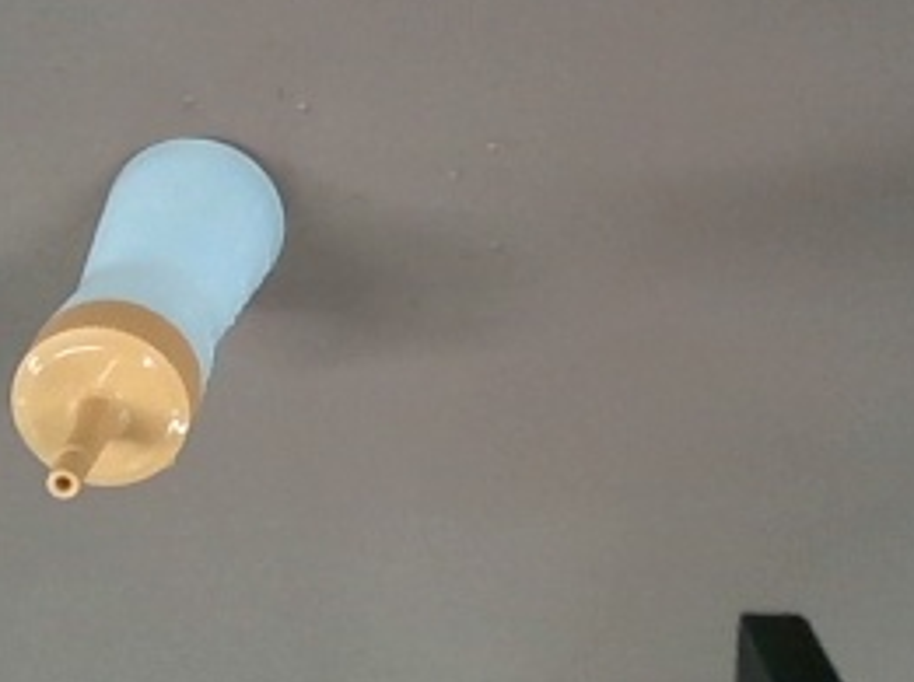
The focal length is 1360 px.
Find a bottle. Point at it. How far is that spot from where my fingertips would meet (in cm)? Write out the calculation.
Where the fingertips would meet: at (350, 642), depth ≈ 16.4 cm
Bottle: at (106, 386), depth ≈ 39.4 cm
Ahead = object depth − fingertip depth = 39.4 − 16.4 = 23.0 cm
Right of the fingertips ≈ -8.6 cm
Down from the fingertips ≈ 0.9 cm
Straight-line distance = √(ahead² + right² + down²) = √(23.0² + (-8.6)² + 0.9²) = 24.6 cm
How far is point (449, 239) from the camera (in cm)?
54.9
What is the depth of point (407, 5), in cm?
51.9
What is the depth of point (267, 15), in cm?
52.1
